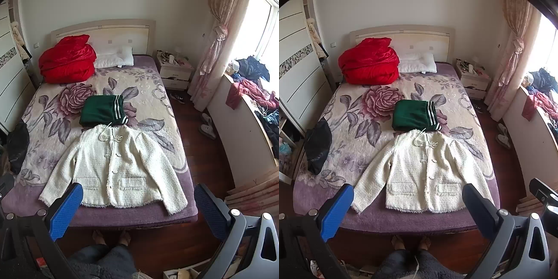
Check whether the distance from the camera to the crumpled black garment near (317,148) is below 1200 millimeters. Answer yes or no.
yes
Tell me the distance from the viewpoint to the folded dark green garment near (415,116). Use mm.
928 millimeters
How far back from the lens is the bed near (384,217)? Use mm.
601 millimeters
